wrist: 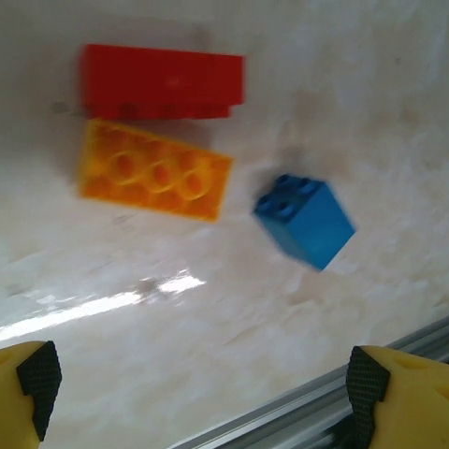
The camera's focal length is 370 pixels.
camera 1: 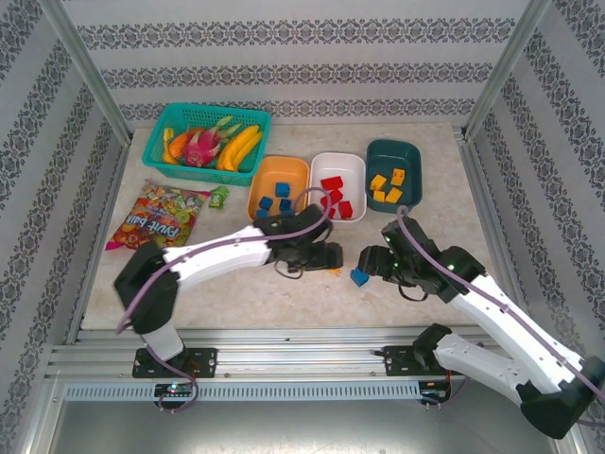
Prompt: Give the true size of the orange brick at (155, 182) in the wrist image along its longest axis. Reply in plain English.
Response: At its longest, the orange brick at (155, 182) in the wrist image measures roughly 6.4 cm.

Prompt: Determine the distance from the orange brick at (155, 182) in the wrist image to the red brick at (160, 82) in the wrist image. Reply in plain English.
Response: Going straight from the orange brick at (155, 182) in the wrist image to the red brick at (160, 82) in the wrist image covers 4.0 cm.

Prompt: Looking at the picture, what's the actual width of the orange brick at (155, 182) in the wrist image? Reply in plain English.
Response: Edge to edge, the orange brick at (155, 182) in the wrist image spans 3.0 cm.

